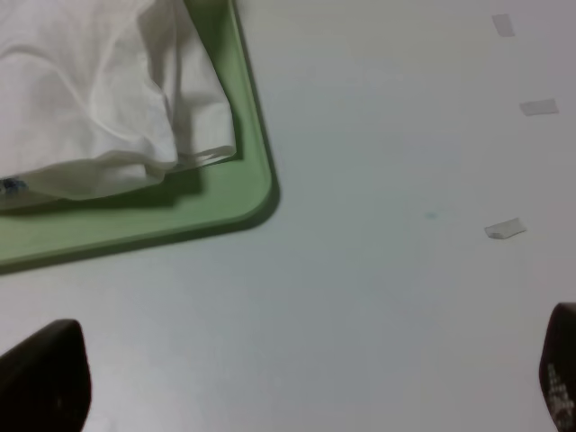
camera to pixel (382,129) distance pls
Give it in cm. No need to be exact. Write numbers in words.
Forty-five centimetres.
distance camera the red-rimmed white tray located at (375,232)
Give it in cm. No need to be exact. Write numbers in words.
Not found.
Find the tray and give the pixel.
(243,145)
